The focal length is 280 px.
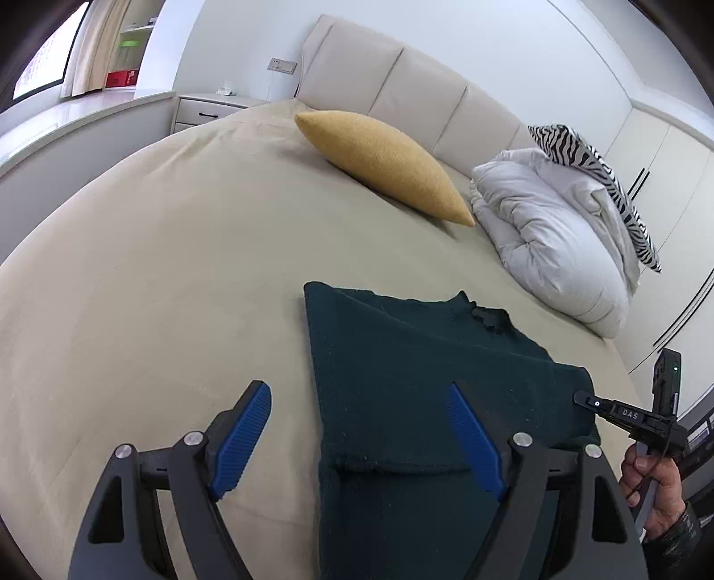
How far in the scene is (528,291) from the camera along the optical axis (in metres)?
0.590

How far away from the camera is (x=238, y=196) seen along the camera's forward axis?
1.005ft

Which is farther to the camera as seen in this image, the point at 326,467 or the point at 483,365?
the point at 483,365

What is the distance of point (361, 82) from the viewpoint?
122.0 centimetres

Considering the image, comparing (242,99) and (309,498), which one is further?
(242,99)

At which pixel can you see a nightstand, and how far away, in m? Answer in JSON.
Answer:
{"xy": [209, 109], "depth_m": 0.985}

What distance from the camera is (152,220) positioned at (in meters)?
0.212

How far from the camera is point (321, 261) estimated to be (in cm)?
29.2

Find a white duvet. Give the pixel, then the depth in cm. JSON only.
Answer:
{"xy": [554, 241], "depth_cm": 49.7}

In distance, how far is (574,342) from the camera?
55.1cm

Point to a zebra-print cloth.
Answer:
(593,174)

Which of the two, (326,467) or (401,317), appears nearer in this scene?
(326,467)

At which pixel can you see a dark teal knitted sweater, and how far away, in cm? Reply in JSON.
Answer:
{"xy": [401, 379], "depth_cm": 21.6}

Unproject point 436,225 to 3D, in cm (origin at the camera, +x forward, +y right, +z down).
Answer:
(57.8, 17.6, -18.3)

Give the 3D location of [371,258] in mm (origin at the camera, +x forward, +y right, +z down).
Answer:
(343, 17, -63)

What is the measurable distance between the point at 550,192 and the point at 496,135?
115.4 cm

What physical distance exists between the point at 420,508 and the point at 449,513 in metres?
0.025

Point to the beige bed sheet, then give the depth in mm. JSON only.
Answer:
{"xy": [156, 290], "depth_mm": 172}

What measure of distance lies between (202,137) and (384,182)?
1.259 ft

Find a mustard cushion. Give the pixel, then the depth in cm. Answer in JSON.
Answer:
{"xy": [383, 164], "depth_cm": 48.7}

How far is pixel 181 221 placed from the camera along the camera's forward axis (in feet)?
0.758

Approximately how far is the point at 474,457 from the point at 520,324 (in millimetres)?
456

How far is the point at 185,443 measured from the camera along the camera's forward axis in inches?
2.59
